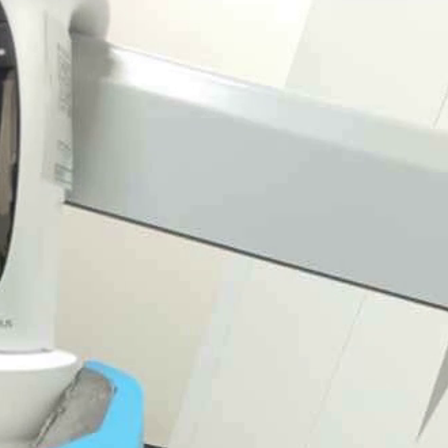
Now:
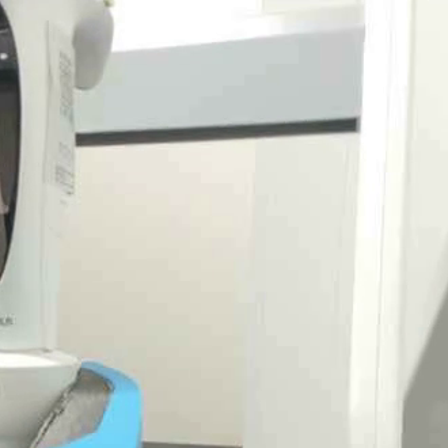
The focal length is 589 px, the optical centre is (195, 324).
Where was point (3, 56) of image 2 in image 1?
moved
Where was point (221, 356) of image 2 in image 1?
[140, 333]
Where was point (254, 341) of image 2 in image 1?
[202, 387]
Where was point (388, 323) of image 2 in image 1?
out of view
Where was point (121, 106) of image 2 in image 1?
[158, 185]
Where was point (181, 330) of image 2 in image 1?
[103, 296]
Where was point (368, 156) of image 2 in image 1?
out of view
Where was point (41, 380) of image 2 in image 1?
moved
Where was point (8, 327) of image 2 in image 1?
moved
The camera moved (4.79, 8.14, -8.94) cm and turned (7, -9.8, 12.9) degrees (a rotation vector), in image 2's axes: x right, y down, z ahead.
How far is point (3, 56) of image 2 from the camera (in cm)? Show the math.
Same point in image 1: it moved, so can't triangulate
Depth: about 11.0 cm
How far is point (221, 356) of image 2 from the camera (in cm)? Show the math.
Same point in image 1: (140, 333)
Lens distortion: small
With the camera's turn undone = (140, 333) rotated by (-7, 9.8, -12.9) degrees = (252, 406)
Parallax in y = 406 - 356 = 50 px
Pixels from centre = 406 - 324 = 82 px
Depth = (focal length * move down - pixels from centre * move ahead) / parallax = (589 * 8.14 - 82 * (-8.94)) / 50 = (4794.46 - (-733.08)) / 50 = 5527.54 / 50 = 110.6 cm
